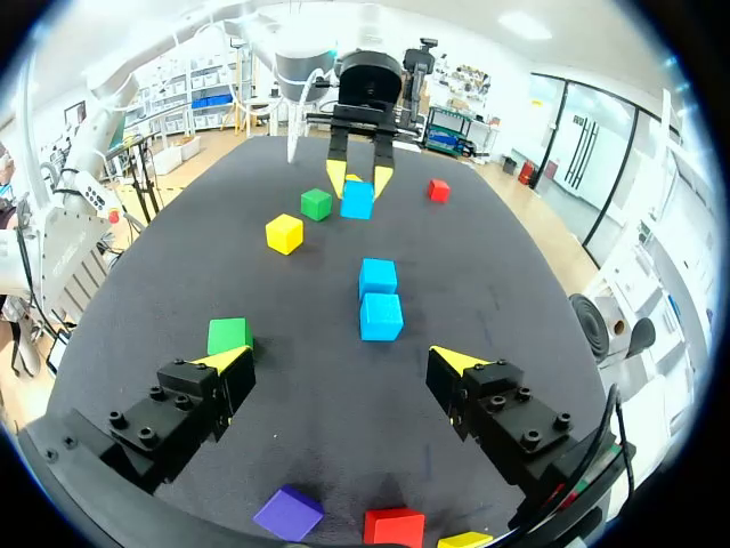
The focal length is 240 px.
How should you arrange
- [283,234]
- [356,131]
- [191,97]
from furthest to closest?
[191,97]
[356,131]
[283,234]

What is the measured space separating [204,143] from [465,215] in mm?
3990

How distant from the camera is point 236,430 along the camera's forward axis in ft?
0.424

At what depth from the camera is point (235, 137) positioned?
309.4 cm

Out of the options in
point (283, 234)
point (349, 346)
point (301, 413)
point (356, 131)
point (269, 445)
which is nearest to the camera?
point (269, 445)

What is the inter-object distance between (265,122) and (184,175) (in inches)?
80.28

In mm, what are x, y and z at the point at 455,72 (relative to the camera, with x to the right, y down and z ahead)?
(1899, -3415, 2923)

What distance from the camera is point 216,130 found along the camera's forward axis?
3.488 metres

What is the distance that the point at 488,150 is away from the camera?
11.980 feet

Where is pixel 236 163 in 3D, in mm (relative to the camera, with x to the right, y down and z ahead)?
(-240, -218, 447)

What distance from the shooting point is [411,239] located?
317mm

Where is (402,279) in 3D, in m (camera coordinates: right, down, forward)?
(0.059, 0.015, 0.260)

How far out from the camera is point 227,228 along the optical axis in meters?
0.288

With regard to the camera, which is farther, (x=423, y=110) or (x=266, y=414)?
(x=423, y=110)

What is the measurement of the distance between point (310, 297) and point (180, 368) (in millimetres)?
168

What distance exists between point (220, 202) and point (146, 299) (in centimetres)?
19.7

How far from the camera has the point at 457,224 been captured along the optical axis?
1.195ft

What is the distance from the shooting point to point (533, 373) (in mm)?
180

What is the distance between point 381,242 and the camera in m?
0.303

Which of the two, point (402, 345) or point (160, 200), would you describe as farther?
point (160, 200)

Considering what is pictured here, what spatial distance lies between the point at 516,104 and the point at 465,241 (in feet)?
16.777

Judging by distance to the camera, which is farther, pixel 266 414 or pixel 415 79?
pixel 415 79

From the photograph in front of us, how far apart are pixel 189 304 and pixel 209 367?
16.8 centimetres
